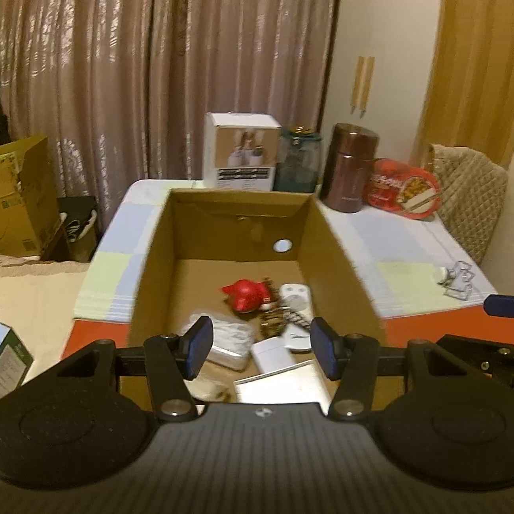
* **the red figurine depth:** 38.1 cm.
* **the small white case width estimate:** 4.3 cm.
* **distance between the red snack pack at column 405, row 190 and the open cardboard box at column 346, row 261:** 48.0 cm.
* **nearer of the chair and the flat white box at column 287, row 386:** The flat white box.
